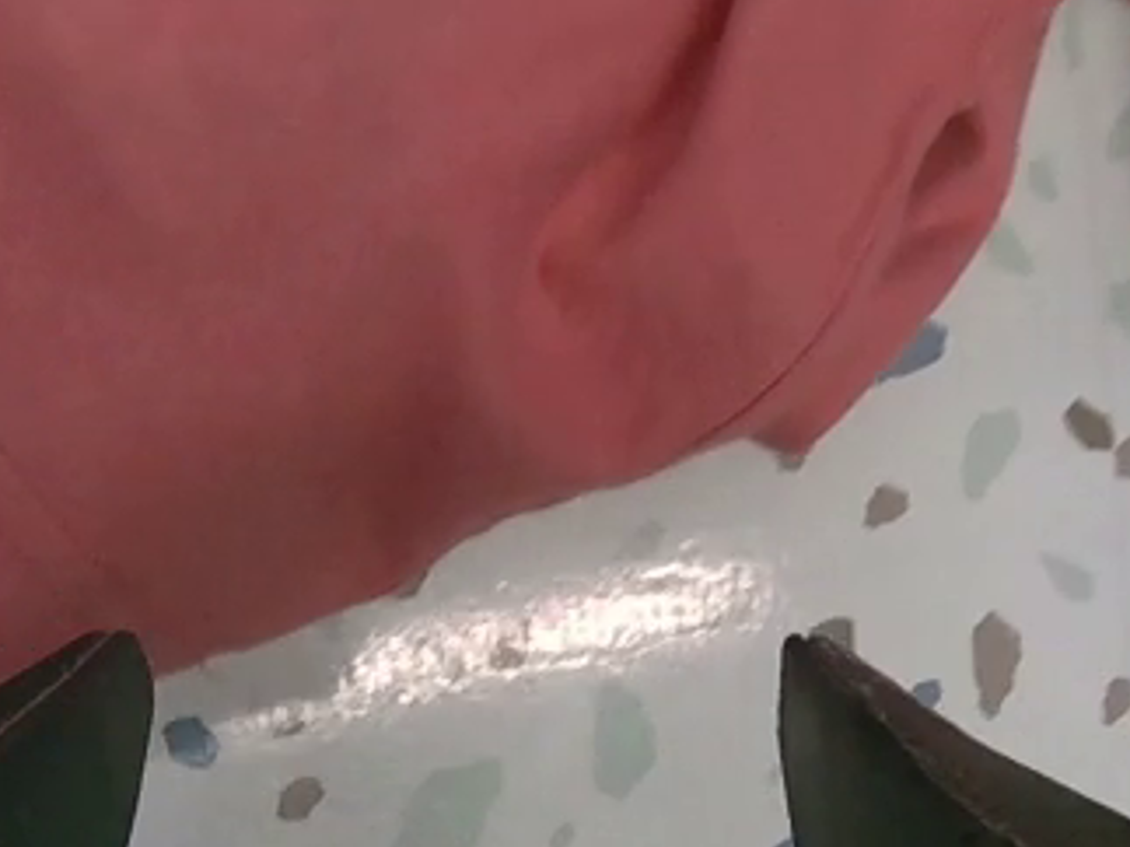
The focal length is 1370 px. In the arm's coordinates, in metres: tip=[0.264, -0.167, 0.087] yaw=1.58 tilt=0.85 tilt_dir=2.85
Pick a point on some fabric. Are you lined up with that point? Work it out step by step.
Fabric: pixel (351, 110)
Where the gripper would land if lowered vertically: (355, 590)
Offset right in the picture ≈ -0.002 m
Offset up in the picture ≈ 0.067 m
Picture right, in the arm's axes = (cos(yaw), sin(yaw)) = (cos(1.58), sin(1.58)) = (-0.009, 1.000)
Picture up, in the arm's axes = (-sin(yaw), cos(yaw)) = (-1.000, -0.009)
Move = offset right * picture right + offset up * picture up = -0.002 * (-0.009, 1.000) + 0.067 * (-1.000, -0.009) = (-0.067, -0.003) m
New position = tip + move = (0.264, -0.167) + (-0.067, -0.003) = (0.197, -0.170) m
Length of the move = sqrt((-0.067)^2 + (-0.003)^2) = 0.067 m
Lined up (within 0.02 m)? 0.067 >= 0.02, so no
